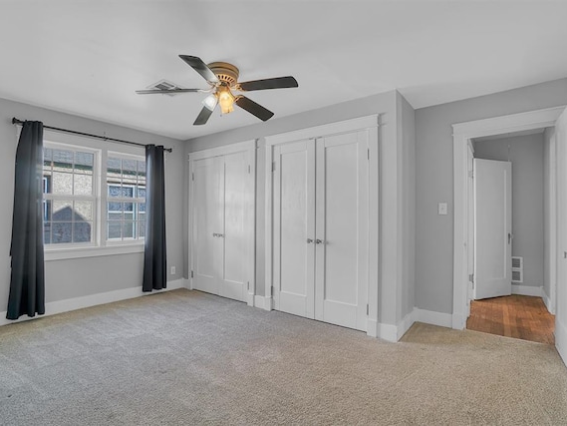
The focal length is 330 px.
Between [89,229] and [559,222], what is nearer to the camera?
[559,222]

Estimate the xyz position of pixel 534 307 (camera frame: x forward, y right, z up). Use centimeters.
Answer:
(436, 331, -125)

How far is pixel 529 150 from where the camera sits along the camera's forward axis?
4.98 m

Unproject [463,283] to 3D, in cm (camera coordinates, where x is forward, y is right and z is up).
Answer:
(351, 192, -76)

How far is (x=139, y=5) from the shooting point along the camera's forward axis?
1940mm

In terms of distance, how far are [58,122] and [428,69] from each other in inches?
164

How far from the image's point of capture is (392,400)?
7.09 ft

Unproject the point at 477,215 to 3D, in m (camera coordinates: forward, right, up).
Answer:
(4.86, 2.86, -0.04)

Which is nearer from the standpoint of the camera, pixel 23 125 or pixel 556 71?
pixel 556 71

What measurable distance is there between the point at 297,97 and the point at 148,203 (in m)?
2.73

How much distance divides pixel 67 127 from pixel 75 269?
1.79 m

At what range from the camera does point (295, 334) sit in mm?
3331

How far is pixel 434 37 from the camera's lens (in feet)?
7.58

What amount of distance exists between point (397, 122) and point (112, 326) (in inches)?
145

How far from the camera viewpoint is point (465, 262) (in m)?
3.53

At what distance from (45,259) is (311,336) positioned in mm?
3201

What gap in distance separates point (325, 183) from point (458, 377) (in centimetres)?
217

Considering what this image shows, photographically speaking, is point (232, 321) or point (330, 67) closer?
point (330, 67)

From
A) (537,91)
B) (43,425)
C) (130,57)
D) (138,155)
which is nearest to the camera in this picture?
(43,425)

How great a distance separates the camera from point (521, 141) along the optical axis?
505 cm

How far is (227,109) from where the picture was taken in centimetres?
258

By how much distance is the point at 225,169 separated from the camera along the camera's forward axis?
4.76 metres

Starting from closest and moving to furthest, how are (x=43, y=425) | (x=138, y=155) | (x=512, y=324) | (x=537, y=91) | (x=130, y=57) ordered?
(x=43, y=425) < (x=130, y=57) < (x=537, y=91) < (x=512, y=324) < (x=138, y=155)
